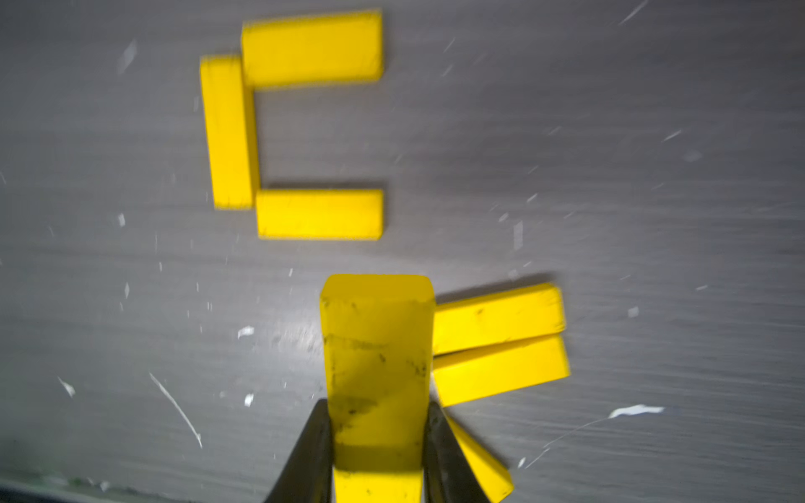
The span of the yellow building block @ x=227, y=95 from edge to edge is 3.3 cm.
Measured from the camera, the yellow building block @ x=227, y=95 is 18.4 cm away.
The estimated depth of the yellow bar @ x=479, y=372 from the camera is 19.9 cm.
